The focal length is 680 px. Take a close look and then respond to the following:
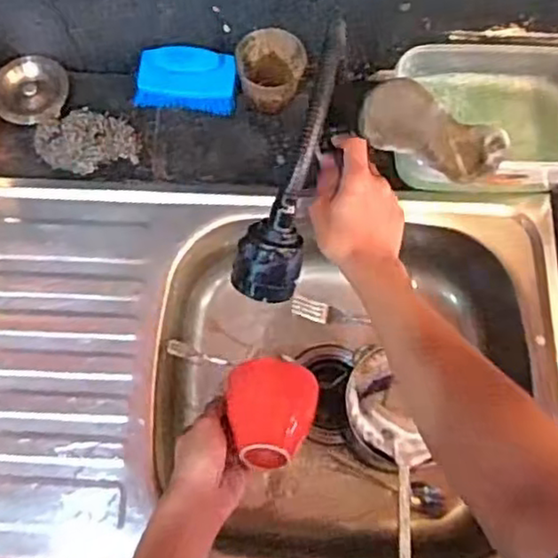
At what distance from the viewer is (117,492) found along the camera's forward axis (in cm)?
62.8

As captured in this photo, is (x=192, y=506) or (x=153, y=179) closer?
(x=192, y=506)

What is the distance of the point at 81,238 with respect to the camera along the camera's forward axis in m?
0.720

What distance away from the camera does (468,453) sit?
0.456 m

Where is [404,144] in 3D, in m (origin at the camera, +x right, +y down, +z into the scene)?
(0.118, -0.128, 0.638)

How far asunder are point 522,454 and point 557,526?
0.047 meters

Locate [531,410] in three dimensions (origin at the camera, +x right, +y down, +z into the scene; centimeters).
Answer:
(16.6, 8.6, 46.0)

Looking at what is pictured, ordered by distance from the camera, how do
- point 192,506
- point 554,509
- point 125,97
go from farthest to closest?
point 125,97 > point 192,506 > point 554,509

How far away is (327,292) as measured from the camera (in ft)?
2.751

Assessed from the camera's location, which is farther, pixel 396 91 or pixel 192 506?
pixel 396 91

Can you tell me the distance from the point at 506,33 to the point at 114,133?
42.3cm

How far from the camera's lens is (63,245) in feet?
2.358

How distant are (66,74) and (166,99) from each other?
12.3 cm

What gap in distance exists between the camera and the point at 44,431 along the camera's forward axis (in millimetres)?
649

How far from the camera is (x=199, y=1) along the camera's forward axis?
2.190 ft

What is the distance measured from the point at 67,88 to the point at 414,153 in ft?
1.309

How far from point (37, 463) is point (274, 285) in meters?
0.318

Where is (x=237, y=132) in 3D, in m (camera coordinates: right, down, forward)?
(-0.047, -0.165, 0.747)

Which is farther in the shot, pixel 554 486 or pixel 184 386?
pixel 184 386

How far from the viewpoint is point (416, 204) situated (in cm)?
73.7

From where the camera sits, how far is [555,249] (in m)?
0.710

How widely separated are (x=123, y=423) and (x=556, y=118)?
55.0 cm

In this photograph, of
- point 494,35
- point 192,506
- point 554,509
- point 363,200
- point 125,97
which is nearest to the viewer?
point 554,509
